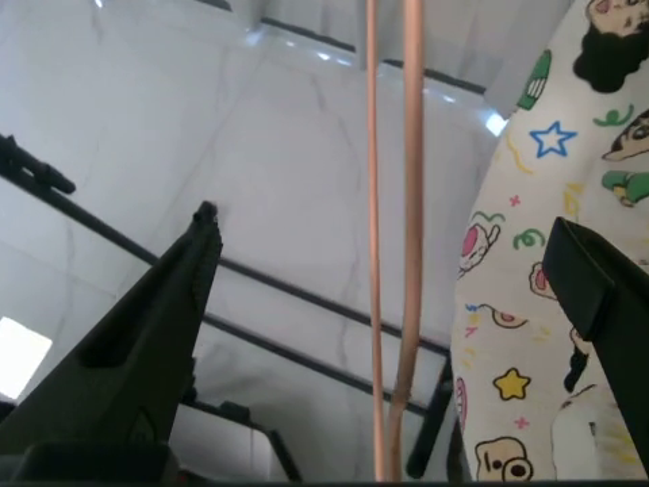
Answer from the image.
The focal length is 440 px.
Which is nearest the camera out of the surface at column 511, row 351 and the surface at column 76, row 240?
Closer: the surface at column 511, row 351
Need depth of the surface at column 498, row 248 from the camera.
32.8 cm, roughly.
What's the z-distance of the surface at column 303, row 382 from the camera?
Somewhere near 102.8 cm.
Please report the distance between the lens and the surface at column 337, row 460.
It's roughly 97.6 cm from the lens.
